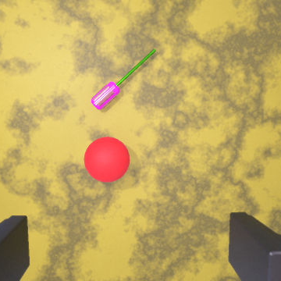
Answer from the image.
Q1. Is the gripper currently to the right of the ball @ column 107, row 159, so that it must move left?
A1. Yes.

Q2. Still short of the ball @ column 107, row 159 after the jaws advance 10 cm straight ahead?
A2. Yes.

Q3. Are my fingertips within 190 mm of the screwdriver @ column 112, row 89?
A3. No.

